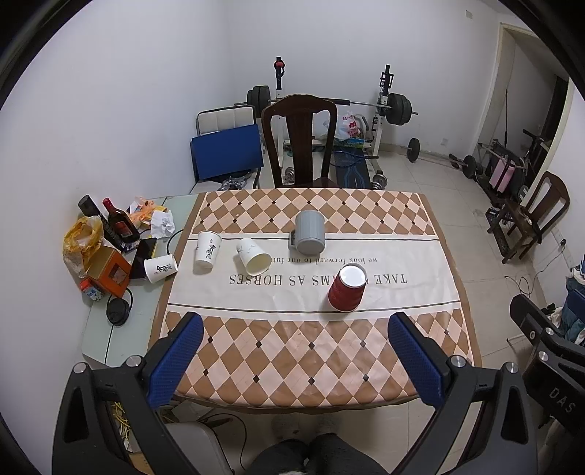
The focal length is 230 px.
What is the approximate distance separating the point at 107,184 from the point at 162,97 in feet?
1.846

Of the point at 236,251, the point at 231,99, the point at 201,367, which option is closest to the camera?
the point at 201,367

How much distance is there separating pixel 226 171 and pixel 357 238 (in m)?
1.052

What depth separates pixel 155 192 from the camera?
915mm

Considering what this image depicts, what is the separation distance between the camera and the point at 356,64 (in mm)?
1587

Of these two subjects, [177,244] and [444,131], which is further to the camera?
[444,131]

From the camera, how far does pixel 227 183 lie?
4.346 feet

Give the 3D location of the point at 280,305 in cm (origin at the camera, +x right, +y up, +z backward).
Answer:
(-3.3, -14.0, -53.7)

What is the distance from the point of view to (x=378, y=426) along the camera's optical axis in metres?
0.819

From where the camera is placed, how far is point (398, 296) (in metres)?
0.538

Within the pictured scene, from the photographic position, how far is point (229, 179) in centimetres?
135.5

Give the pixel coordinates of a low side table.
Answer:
[99, 329]

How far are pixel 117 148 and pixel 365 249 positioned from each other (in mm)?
954

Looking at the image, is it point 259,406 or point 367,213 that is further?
point 367,213

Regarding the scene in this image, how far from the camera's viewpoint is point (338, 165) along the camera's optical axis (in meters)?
1.873

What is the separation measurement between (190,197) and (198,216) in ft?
0.422

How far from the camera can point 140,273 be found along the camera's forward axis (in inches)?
22.50

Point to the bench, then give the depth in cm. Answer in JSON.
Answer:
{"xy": [256, 351], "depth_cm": 46.7}

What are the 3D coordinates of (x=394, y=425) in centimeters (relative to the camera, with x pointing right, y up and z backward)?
(52.5, -93.0, -81.3)
